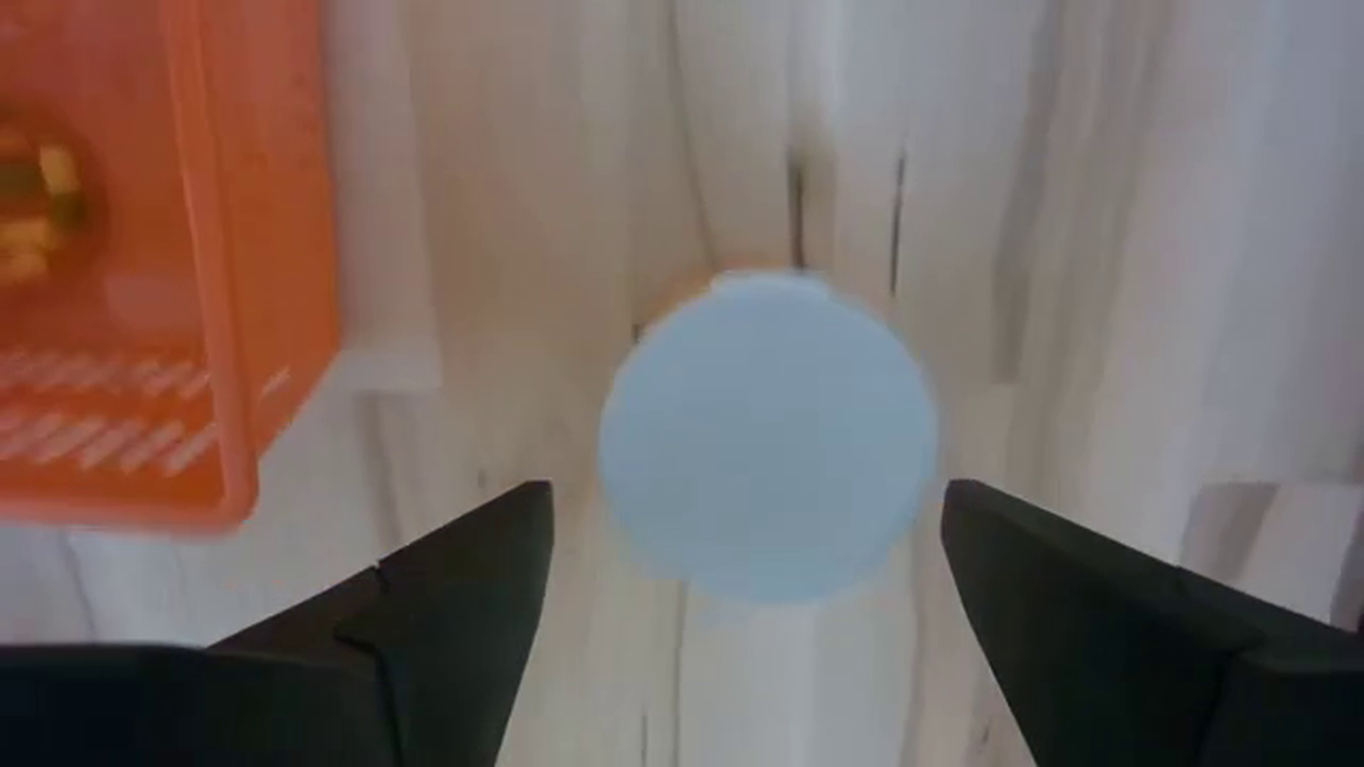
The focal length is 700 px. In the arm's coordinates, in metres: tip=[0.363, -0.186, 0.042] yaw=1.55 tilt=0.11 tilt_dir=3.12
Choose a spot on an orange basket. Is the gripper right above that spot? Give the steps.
Orange basket: at (167, 337)
Going straight down, the gripper lands at: (748, 505)
Gap right in the image ~ -0.123 m
Gap up in the image ~ 0.018 m
Image right, in the arm's axes = (cos(yaw), sin(yaw)) = (cos(1.55), sin(1.55)) = (0.021, 1.000)
Image up, in the arm's axes = (-sin(yaw), cos(yaw)) = (-1.000, 0.021)
Move = gap right * image right + gap up * image up = -0.123 * (0.021, 1.000) + 0.018 * (-1.000, 0.021) = (-0.021, -0.123) m
New position = tip + move = (0.363, -0.186) + (-0.021, -0.123) = (0.342, -0.309) m
Length of the move = sqrt((-0.021)**2 + (-0.123)**2) = 0.125 m
Lined up (within 0.02 m)? 0.125 >= 0.02, so no
